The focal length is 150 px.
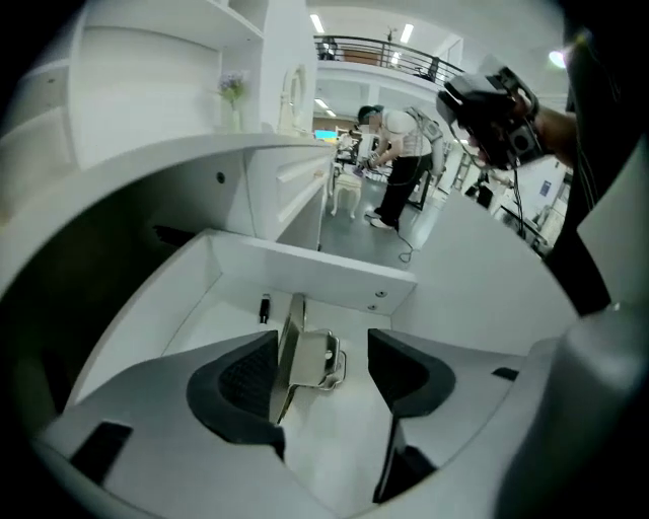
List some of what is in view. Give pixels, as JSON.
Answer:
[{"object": "drawer floor", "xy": [334, 446]}]

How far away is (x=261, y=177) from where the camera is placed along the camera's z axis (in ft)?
0.560

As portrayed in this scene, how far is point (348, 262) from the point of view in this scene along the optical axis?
179 mm

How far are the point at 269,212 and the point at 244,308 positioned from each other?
145mm

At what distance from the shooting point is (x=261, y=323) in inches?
7.17

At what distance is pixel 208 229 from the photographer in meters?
0.197

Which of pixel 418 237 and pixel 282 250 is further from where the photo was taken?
pixel 418 237

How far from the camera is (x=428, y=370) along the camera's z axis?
0.140 ft

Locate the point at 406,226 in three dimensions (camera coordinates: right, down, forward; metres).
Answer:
(1.088, -0.422, 1.883)

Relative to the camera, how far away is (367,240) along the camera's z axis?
4.943 ft

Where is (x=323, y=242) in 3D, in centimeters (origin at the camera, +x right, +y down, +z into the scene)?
(-0.4, -14.0, 138.4)

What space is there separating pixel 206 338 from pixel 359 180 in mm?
1819

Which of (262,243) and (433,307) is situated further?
(262,243)

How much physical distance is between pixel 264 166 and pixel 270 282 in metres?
0.157

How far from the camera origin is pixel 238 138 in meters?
0.108

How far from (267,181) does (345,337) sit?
0.232 meters

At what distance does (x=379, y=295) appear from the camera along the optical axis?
0.629 ft
